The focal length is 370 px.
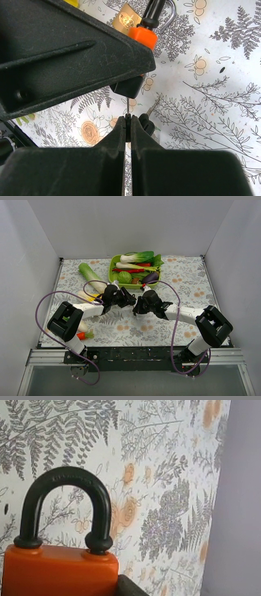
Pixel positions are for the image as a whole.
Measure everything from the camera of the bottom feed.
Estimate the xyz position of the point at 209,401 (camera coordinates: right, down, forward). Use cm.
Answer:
(10.3, -12.8, 54.3)

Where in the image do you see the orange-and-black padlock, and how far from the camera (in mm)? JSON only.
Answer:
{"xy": [57, 586], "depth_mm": 124}

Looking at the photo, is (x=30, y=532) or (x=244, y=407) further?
(x=244, y=407)

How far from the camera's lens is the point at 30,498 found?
127 mm

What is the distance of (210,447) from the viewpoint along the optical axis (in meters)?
0.585

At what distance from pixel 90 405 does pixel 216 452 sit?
0.373m

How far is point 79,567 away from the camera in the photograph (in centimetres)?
12.6

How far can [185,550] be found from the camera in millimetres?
565

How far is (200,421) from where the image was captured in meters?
0.520

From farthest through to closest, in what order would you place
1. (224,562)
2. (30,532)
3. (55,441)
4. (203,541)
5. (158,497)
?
(224,562) → (203,541) → (158,497) → (55,441) → (30,532)

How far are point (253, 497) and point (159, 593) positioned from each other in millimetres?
276

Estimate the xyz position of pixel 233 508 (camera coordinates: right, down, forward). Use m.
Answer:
(0.175, 0.021, 0.692)

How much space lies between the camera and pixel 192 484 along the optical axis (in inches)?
21.27

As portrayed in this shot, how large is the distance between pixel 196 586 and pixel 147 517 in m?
0.297

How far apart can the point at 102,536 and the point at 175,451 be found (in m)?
0.339

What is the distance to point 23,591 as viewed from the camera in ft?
0.401

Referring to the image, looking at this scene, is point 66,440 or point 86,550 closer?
point 86,550

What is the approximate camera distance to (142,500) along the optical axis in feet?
1.300
